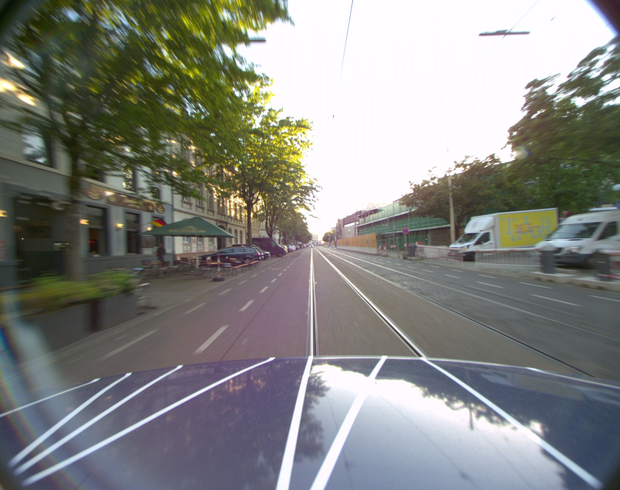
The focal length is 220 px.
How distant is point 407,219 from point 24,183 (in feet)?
126

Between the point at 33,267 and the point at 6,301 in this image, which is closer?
the point at 6,301

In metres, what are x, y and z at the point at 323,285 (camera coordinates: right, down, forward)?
(0.46, 1.50, 8.59)

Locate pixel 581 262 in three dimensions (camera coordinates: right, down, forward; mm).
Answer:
(11830, 640, 9520)

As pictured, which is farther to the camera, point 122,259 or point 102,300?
point 122,259

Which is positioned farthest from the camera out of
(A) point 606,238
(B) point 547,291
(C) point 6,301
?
(A) point 606,238

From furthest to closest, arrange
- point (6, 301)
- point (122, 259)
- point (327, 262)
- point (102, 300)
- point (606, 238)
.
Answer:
point (327, 262)
point (122, 259)
point (606, 238)
point (6, 301)
point (102, 300)

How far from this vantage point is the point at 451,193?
63.9 feet

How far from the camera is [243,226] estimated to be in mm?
33050

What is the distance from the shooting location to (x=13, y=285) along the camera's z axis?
303 inches

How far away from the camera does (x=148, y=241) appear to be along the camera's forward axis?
45.4 feet

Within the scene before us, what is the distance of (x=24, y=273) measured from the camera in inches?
318

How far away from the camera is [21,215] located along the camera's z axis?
964 cm

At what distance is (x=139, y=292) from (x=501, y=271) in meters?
15.4

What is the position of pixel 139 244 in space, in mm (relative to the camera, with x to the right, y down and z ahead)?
(-10609, -200, 13434)

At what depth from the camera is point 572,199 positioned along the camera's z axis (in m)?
19.3

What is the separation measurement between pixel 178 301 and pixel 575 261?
52.8 feet

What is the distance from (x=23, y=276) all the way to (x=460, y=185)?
3100 centimetres

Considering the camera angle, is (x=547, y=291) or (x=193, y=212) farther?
(x=193, y=212)

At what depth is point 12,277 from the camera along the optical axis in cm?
767

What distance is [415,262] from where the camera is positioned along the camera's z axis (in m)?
17.9

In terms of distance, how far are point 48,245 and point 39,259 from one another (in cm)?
74

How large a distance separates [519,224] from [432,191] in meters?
6.34
